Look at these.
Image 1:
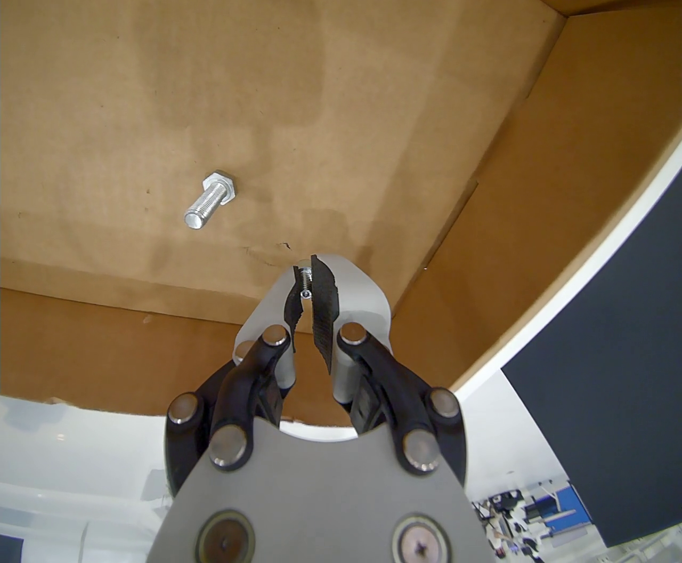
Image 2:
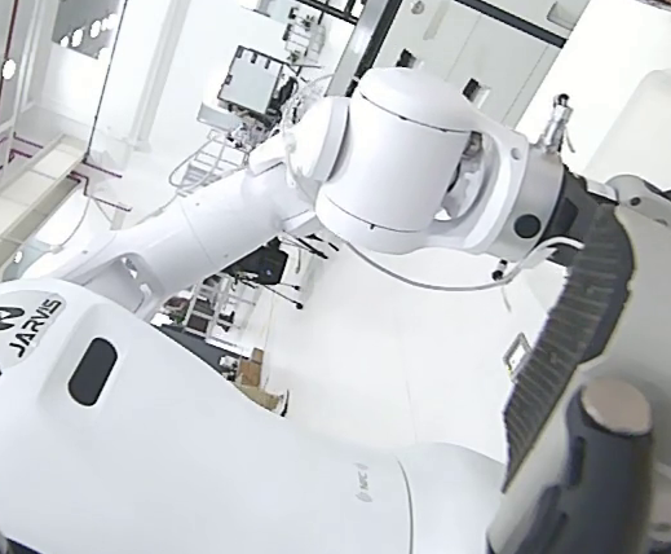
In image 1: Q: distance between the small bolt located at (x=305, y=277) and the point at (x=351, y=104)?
~78 mm
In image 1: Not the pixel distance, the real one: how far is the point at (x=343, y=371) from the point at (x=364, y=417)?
~16 mm
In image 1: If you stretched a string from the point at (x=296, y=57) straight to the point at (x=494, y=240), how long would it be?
~110 mm
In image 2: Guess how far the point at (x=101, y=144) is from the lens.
~6499 mm
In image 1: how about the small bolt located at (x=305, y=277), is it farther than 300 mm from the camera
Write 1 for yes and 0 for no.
0
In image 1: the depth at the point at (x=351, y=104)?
~104 mm
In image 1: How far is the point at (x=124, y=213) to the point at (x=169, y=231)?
~21 mm
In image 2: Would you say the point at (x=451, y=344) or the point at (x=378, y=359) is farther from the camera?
the point at (x=378, y=359)
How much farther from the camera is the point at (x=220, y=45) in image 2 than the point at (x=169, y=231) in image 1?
5977 mm
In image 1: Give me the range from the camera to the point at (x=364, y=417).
~82 mm
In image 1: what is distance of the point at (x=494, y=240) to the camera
~110 mm
